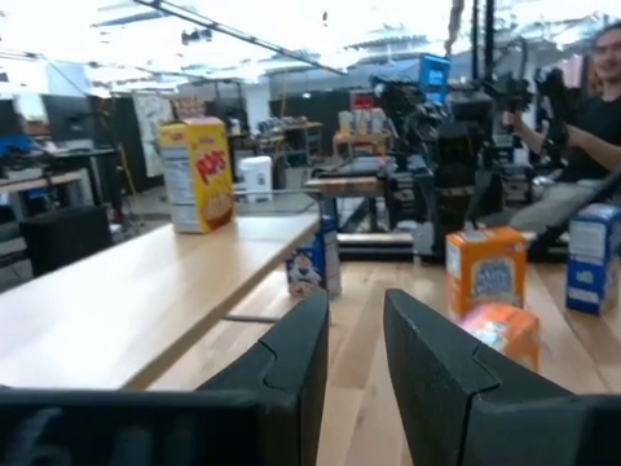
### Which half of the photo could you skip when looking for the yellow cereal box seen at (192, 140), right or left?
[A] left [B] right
B

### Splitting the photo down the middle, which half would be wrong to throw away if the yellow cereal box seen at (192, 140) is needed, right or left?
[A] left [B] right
A

